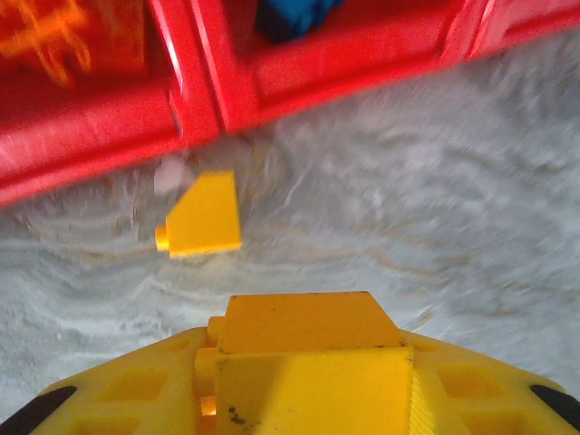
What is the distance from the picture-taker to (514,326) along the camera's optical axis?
0.206 m

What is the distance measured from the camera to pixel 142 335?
16.8 centimetres

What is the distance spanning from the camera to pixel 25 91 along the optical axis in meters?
0.157

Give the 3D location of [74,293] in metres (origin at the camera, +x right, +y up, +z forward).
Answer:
(-0.101, -0.035, 0.162)

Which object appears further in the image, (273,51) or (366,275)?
(366,275)

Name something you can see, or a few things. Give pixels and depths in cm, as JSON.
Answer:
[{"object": "yellow lego", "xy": [304, 331], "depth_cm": 6.9}, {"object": "red tray", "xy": [110, 136], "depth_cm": 13.3}]

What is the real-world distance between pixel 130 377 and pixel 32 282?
0.415ft

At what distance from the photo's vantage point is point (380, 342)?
2.59 inches

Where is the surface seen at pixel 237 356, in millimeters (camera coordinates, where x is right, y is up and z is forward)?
(-10, -24, 62)

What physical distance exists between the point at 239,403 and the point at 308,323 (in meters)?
0.019

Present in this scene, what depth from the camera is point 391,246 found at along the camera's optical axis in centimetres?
19.3

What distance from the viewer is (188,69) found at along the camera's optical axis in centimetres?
12.1

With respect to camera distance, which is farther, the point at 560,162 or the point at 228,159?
the point at 560,162

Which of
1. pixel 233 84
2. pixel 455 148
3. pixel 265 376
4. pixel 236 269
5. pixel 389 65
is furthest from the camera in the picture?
pixel 455 148

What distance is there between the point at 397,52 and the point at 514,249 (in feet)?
0.442

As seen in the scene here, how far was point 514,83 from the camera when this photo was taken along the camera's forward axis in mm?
210

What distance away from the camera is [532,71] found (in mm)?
212

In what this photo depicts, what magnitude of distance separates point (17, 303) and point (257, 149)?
0.130 meters
